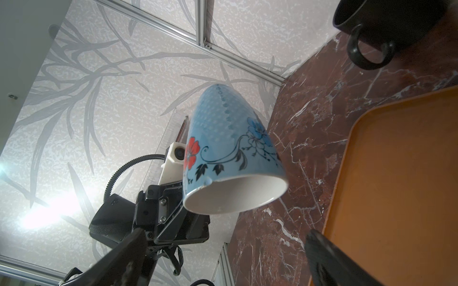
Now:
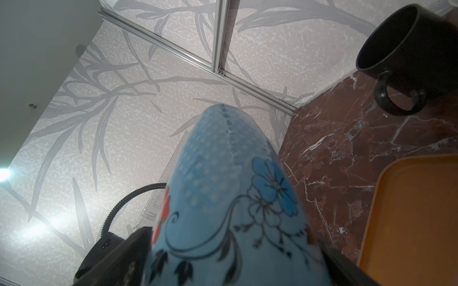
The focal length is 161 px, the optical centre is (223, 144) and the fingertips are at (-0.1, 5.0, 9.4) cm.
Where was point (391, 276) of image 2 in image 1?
[355, 209]
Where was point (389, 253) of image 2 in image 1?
[355, 191]
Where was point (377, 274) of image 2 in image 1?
[345, 210]
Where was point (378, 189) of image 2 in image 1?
[350, 140]
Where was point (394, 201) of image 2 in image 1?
[362, 148]
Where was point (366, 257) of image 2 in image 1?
[338, 198]
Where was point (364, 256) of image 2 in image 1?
[336, 198]
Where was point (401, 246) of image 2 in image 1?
[364, 184]
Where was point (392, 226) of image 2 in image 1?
[359, 169]
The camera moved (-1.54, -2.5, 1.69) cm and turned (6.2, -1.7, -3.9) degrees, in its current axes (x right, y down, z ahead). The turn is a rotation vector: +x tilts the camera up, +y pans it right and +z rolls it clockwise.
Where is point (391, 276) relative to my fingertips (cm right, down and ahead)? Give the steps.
Same point in image 1: (355, 209)
Lens distortion: small, but non-square pixels can throw off triangulation
Estimated depth ≈ 18.7 cm
Right of the camera ≈ 19.7 cm
Down from the camera ≈ 14.4 cm
Offset = (right, down, depth) − fingertips = (19.7, 14.4, 18.7) − (-0.1, 5.0, 9.4) = (19.8, 9.4, 9.3) cm
Would closing now pinch that exact spot? no
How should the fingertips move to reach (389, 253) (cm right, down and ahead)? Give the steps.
Same point in image 1: (355, 191)
Lens distortion: small, but non-square pixels can throw off triangulation
Estimated depth ≈ 19.7 cm
Right of the camera ≈ 20.5 cm
Down from the camera ≈ 12.5 cm
Offset = (right, down, depth) − fingertips = (20.5, 12.5, 19.7) − (-0.1, 5.0, 9.4) = (20.6, 7.5, 10.3) cm
Would closing now pinch that exact spot? no
